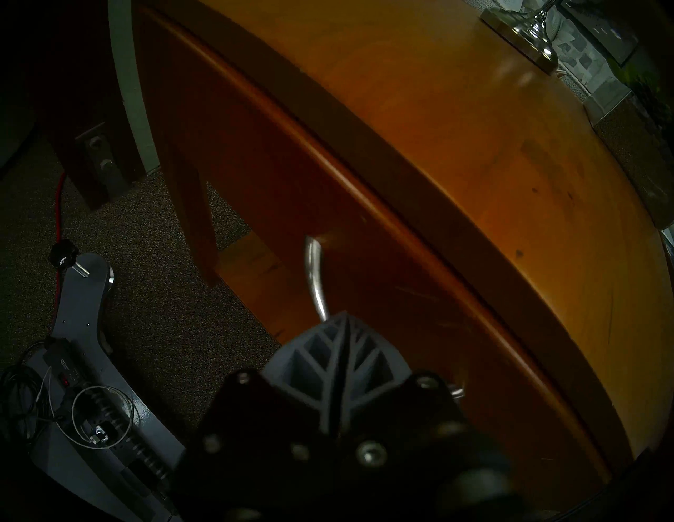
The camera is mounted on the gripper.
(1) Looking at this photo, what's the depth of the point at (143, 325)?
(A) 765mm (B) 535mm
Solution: B
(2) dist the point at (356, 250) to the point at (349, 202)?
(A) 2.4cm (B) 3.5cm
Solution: A
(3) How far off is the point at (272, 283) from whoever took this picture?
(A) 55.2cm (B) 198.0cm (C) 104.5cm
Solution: A
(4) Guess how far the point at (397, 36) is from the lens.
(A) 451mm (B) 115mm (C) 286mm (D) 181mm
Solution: B
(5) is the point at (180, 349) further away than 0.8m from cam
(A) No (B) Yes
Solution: A
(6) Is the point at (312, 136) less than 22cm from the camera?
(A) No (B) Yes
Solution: B
